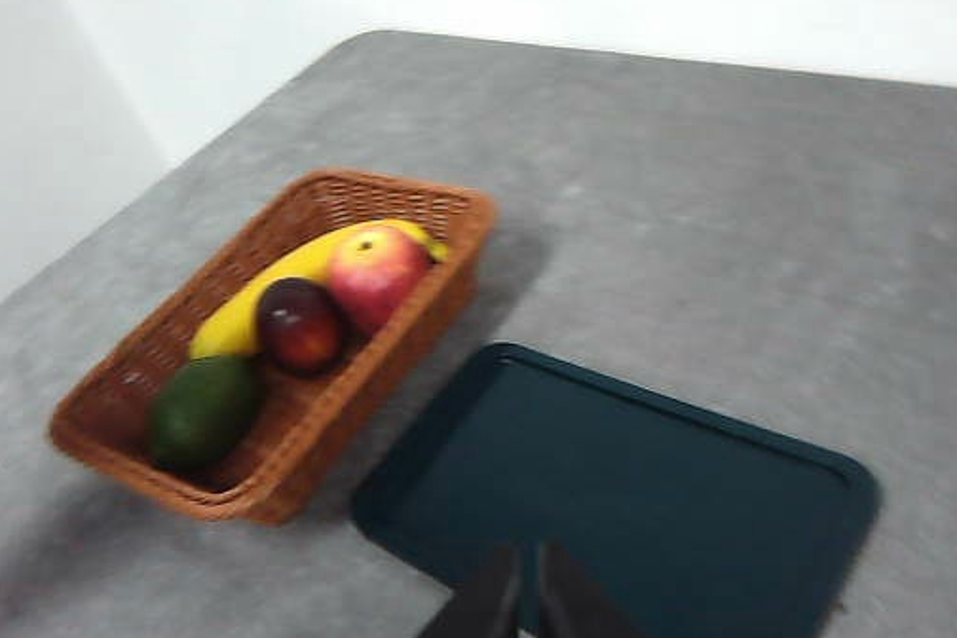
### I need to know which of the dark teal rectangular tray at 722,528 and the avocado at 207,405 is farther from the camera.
The avocado is more distant.

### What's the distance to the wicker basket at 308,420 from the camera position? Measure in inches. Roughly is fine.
I'd say 20 in.

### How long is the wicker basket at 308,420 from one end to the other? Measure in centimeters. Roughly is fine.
My estimate is 30 cm.

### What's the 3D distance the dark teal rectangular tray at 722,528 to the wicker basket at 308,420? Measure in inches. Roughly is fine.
It's about 10 in.

